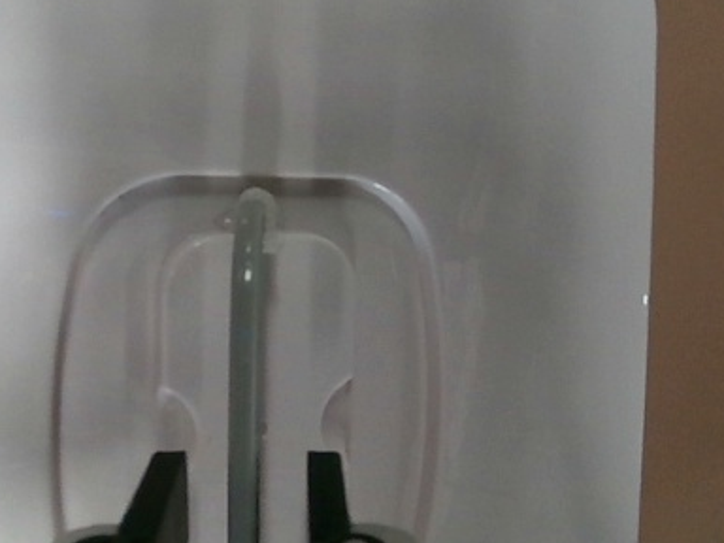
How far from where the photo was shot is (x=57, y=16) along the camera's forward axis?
167 millimetres

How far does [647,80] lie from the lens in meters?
0.221

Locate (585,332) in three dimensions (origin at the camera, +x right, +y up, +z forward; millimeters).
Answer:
(62, -17, 214)

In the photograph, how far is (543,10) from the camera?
8.35 inches

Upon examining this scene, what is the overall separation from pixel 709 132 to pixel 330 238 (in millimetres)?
307

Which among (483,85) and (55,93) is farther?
(483,85)

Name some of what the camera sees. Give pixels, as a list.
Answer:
- clear upright handle (246,306)

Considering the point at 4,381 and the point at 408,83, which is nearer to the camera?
the point at 4,381

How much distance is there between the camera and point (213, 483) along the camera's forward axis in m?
0.174

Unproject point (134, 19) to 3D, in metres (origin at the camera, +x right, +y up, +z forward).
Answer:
(-0.053, 0.059, 0.163)

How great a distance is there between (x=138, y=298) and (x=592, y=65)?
132 millimetres

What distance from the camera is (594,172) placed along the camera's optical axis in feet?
0.665

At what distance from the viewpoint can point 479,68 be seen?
187 mm

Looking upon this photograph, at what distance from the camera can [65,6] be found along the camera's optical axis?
16.7 centimetres

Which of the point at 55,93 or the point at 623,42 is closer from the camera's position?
the point at 55,93

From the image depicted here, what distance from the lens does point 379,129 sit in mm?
184

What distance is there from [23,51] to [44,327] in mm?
65

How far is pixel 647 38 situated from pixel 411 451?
0.138 m
